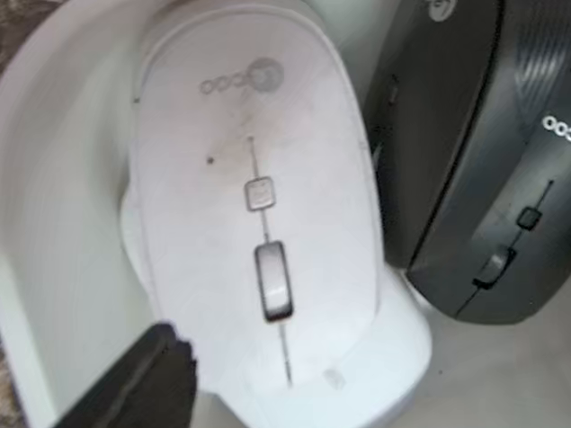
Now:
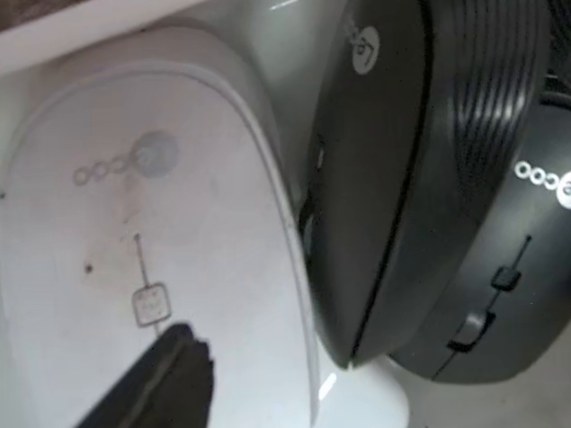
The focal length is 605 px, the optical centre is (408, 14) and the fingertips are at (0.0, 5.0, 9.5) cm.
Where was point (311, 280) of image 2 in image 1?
[380, 196]
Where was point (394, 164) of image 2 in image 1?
[464, 97]
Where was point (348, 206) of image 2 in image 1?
[415, 134]
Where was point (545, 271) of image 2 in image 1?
[561, 215]
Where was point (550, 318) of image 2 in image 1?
[563, 258]
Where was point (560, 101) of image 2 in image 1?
out of view
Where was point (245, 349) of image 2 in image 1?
[327, 243]
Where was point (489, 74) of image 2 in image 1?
[544, 29]
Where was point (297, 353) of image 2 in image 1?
[366, 254]
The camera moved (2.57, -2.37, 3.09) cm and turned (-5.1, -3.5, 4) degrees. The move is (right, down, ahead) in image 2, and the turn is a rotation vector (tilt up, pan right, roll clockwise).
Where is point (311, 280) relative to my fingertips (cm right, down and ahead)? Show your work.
Match in image 1: (380, 196)
Lens distortion: small
Corrected for the turn = (380, 196) rotated by (5.1, 3.5, -4) degrees = (428, 139)
Parallax in y = 139 - 280 = -141 px
Pixels from centre = 139 - 14 = 125 px
Depth = (focal length * move down - pixels from centre * move ahead) / parallax = (605 * (-2.37) - 125 * 3.09) / (-141) = (-1433.85 - 386.25) / (-141) = -1820.1 / (-141) = 12.9 cm
Right of the camera ≈ -2.1 cm
Down from the camera ≈ 5.3 cm
From the fingertips = (right, down, depth) - fingertips = (-2.1, 5.3, 12.9) - (0.0, 5.0, 9.5) = (-2.1, 0.3, 3.4) cm
Between the fingers? no
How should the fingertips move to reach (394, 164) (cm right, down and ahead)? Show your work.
Match in image 1: (464, 97)
Lens distortion: small
Corrected for the turn = (464, 97) rotated by (5.1, 3.5, -4) degrees = (505, 38)
Parallax in y = 38 - 164 = -126 px
Pixels from centre = 38 - 14 = 24 px
Depth = (focal length * move down - pixels from centre * move ahead) / parallax = (605 * (-2.37) - 24 * 3.09) / (-126) = (-1433.85 - 74.16) / (-126) = -1508.01 / (-126) = 12.0 cm
Right of the camera ≈ -0.3 cm
Down from the camera ≈ 2.8 cm
From the fingertips = (right, down, depth) - fingertips = (-0.3, 2.8, 12.0) - (0.0, 5.0, 9.5) = (-0.3, -2.2, 2.5) cm
Between the fingers? no
